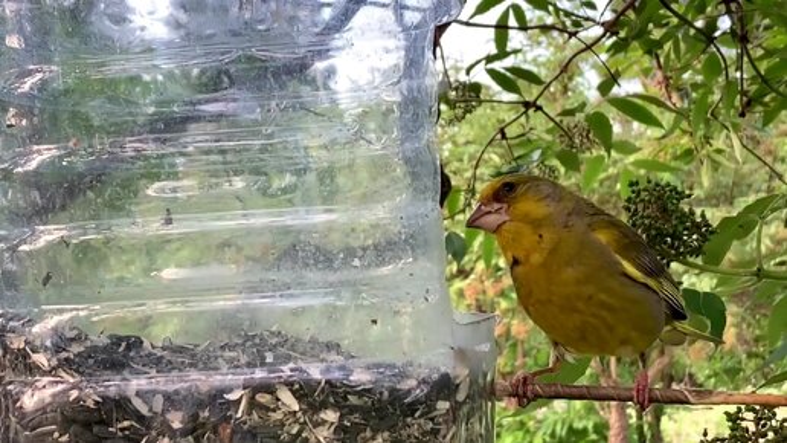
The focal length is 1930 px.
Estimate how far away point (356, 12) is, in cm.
65.0
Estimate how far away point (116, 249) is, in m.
0.630
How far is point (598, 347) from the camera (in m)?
0.800
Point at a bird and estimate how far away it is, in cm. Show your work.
Position in the image: (580, 277)
Opposite edges: (491, 182), (647, 405)
Size in pixels = sqrt((647 - 491)**2 + (405 - 182)**2) = 272 px
Physical size ~ 11.3 cm
Distance from the camera = focal length * physical size / size in pixels = 1930 * 11.3 / 272 = 80.2 cm
